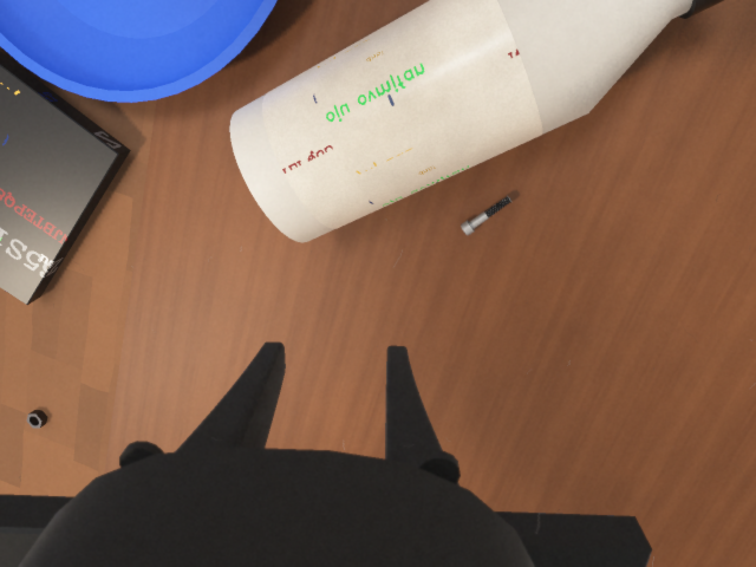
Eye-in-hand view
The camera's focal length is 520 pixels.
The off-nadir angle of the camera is 20°.
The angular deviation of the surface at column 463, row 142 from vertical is 47°.
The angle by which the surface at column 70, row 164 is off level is 10°.
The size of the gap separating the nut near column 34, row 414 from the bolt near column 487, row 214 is 27.8 cm.
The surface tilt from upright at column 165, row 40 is 67°.
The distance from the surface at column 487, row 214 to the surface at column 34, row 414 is 29.3 cm.
